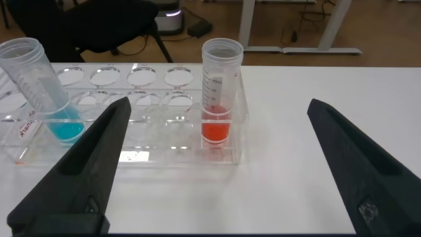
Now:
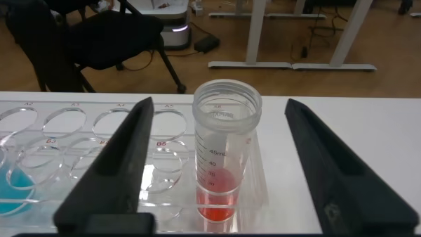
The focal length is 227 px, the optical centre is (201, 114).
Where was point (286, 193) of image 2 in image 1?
[266, 131]
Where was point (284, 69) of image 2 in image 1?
[275, 53]
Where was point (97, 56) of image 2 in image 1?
[96, 40]
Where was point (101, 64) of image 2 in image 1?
[100, 47]
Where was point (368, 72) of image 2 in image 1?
[353, 55]
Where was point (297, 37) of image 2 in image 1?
[288, 22]
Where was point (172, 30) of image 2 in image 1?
[166, 15]
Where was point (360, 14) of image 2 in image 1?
out of view
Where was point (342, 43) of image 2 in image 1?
[330, 28]
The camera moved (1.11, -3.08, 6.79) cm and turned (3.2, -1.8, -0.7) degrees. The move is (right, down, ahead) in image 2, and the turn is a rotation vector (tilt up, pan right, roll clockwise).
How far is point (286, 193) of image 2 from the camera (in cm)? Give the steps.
In image 1: (266, 131)
Lens distortion: small
With the camera's turn undone = (266, 131) rotated by (-3.2, 1.8, 0.7) degrees = (274, 145)
Disparity in y = 145 - 193 = -48 px
Pixels from centre = 145 - 114 = 31 px
Depth = (focal length · move down - pixels from centre · move ahead) / disparity = (227 · (-3.08) - 31 · 6.79) / (-48) = (-699.16 - 210.49) / (-48) = -909.65 / (-48) = 19.0 cm
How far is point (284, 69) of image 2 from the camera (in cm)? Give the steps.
In image 1: (275, 53)
Lens distortion: small
With the camera's turn undone = (275, 53) rotated by (-3.2, 1.8, 0.7) degrees = (283, 67)
Disparity in y = 67 - 69 = -2 px, too small to triangulate
Estimated depth ≈ 160.7 cm
